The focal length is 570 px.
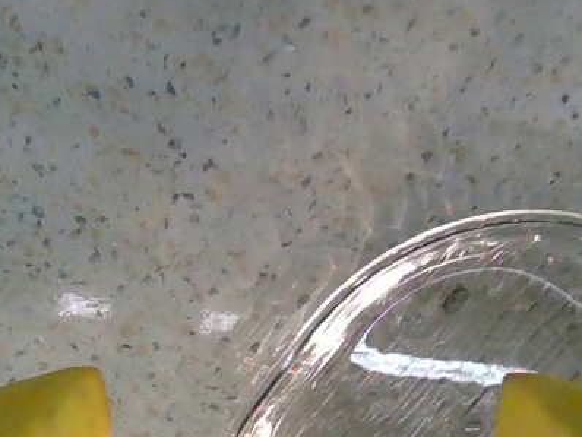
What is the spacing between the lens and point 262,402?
0.16 meters

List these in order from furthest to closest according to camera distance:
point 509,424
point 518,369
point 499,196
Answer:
point 518,369 > point 499,196 > point 509,424

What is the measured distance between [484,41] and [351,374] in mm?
95

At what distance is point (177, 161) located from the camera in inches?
5.27

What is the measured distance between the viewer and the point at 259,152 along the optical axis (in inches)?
5.31

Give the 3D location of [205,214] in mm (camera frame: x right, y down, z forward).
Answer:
(-21, -1, 140)

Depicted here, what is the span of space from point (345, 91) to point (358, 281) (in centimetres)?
5.0

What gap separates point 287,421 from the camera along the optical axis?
166mm

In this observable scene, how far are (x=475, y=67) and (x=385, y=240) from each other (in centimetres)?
4.8

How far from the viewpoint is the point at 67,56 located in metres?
0.12

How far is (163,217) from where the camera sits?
5.46 inches

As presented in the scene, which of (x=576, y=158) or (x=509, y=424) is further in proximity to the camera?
(x=576, y=158)

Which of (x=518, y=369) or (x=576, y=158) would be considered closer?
(x=576, y=158)

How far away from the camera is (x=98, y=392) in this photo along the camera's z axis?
0.09m

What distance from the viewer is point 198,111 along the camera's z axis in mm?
130

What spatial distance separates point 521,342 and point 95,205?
0.400ft

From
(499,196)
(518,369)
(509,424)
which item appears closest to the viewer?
(509,424)

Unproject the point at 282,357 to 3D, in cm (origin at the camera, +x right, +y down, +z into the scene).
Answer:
(-0.2, 3.8, 15.7)

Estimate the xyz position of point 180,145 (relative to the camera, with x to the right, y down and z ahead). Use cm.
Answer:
(-2.6, -1.7, 13.2)

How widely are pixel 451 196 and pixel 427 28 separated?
0.138 feet

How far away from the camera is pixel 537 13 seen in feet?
0.42

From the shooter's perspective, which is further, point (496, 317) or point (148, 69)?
point (496, 317)
